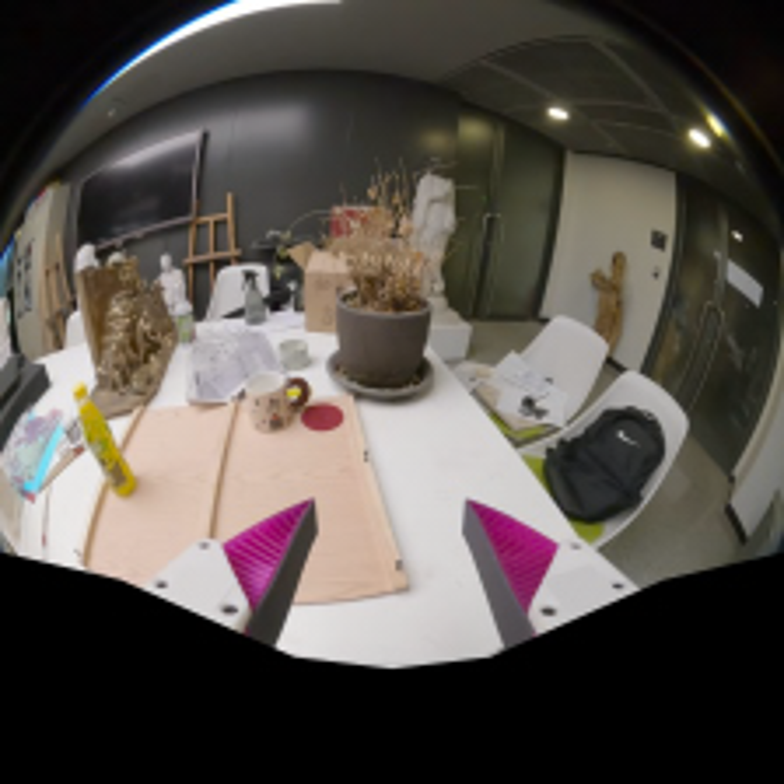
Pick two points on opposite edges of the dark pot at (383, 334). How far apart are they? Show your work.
Physical span: about 19.1 cm
Edges: (338, 341), (421, 348)
Span in pixels = sqrt((421 - 338)^2 + (348 - 341)^2) = 83 px
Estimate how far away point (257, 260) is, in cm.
225.7
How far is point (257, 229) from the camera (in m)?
2.115
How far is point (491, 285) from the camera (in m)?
3.384
